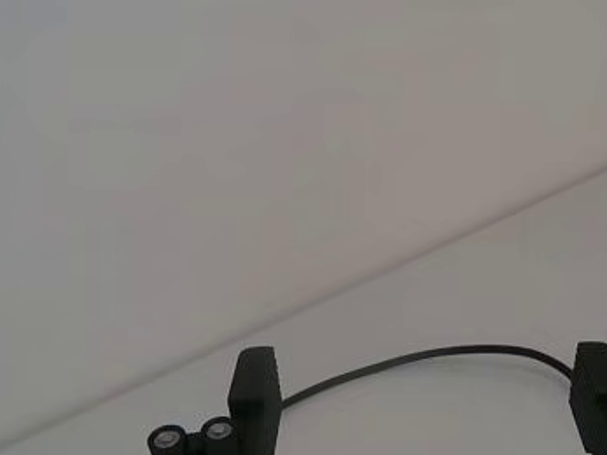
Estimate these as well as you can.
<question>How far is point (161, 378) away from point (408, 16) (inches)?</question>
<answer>11.8in</answer>
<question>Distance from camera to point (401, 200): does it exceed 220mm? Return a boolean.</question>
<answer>True</answer>
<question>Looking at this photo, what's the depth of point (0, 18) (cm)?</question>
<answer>39.3cm</answer>
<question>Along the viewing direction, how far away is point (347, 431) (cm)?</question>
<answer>34.7cm</answer>
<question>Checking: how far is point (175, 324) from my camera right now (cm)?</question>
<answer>47.5cm</answer>
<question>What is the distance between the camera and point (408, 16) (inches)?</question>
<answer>19.2in</answer>
